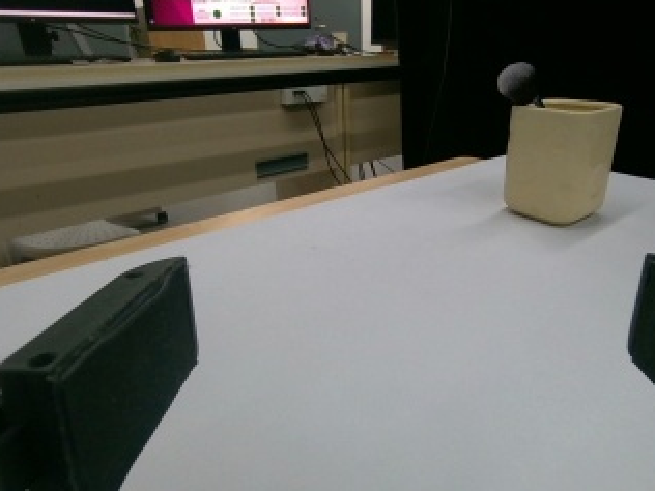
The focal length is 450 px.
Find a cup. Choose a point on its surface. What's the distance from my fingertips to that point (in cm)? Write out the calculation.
Where the fingertips would meet: at (402, 274), depth ≈ 11.4 cm
Cup: at (564, 133), depth ≈ 39.7 cm
Ahead = object depth - fingertip depth = 39.7 - 11.4 = 28.3 cm
Right of the fingertips ≈ 16.9 cm
Down from the fingertips ≈ -10.6 cm
Distance = sqrt(ahead^2 + right^2 + down^2) = sqrt(28.3^2 + 16.9^2 + (-10.6)^2) = 34.6 cm
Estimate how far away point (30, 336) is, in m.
0.28
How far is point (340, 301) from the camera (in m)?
0.32
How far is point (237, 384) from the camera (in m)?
0.24
